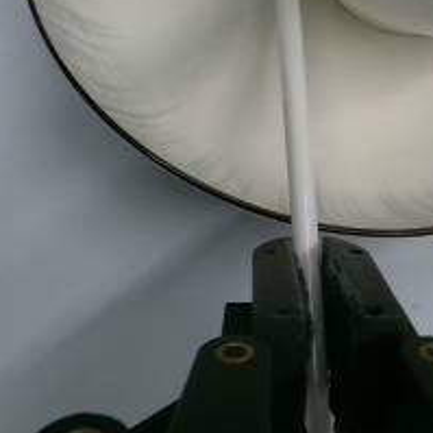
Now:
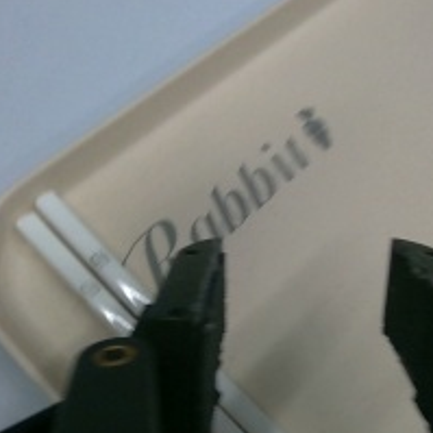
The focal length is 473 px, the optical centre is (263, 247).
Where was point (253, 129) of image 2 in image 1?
out of view
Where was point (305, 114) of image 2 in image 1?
out of view
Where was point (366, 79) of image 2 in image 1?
out of view
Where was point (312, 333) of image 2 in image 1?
out of view
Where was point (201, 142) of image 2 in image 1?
out of view
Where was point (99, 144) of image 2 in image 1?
out of view
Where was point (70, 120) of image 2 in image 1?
out of view
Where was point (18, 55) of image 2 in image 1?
out of view
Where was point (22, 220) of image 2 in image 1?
out of view
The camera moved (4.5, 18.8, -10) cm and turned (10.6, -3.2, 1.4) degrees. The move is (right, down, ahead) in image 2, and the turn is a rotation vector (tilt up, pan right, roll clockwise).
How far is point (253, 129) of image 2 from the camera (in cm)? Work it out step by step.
Same point in image 1: out of view, so can't triangulate
Depth ≈ 18.0 cm
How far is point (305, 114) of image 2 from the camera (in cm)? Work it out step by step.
Same point in image 1: out of view, so can't triangulate
Depth ≈ 18.5 cm
